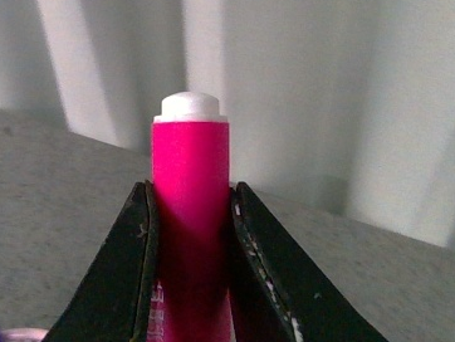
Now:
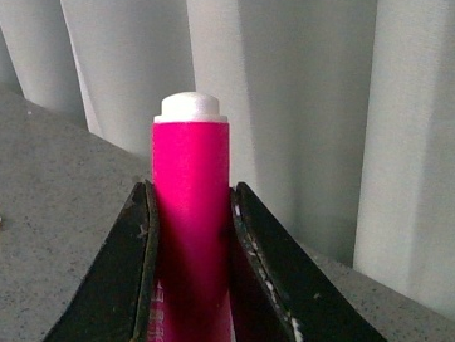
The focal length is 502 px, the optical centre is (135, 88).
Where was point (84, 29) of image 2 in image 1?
out of view
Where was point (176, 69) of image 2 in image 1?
[29, 27]
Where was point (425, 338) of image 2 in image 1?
hidden
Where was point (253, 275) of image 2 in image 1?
on the gripper
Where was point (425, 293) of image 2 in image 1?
[240, 174]
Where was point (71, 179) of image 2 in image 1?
out of view
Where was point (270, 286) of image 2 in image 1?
on the gripper
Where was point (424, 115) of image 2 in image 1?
[219, 41]
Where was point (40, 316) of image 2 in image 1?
out of view
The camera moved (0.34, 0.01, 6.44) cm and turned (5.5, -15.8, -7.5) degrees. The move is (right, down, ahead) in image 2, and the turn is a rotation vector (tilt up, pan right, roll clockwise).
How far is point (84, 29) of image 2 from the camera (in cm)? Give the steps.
Match in image 1: out of view, so can't triangulate
Estimated depth ≈ 48.1 cm
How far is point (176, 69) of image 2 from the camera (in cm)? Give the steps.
Match in image 1: (29, 27)
Lens distortion: small
Corrected for the turn = (29, 27) rotated by (-5.5, 15.8, 7.5) degrees = (174, 72)
Shift in y = 72 - 69 = 3 px, too small to triangulate
Estimated depth ≈ 48.3 cm
